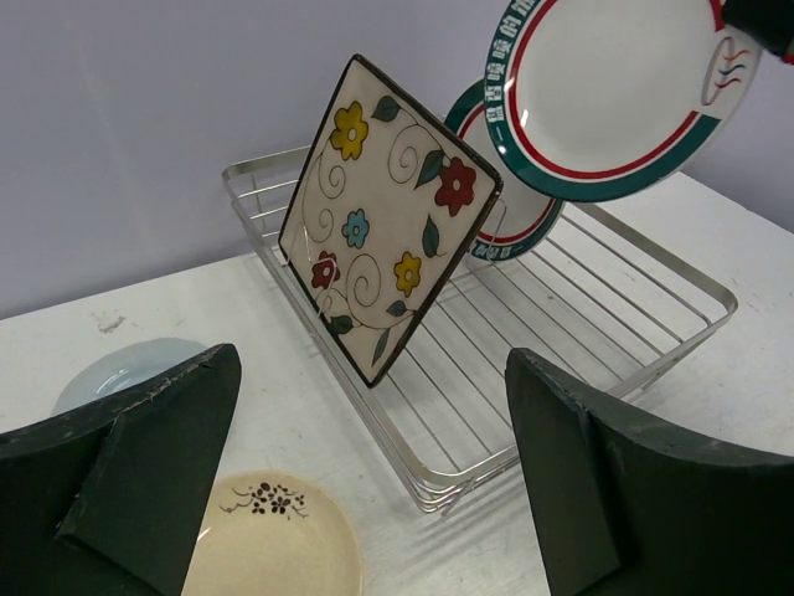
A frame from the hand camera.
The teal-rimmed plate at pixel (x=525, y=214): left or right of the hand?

Confirmed: right.

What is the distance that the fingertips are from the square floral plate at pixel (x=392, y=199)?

Around 26.6 cm, I'd say.

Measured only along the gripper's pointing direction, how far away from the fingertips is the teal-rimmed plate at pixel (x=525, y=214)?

31.9 cm more.

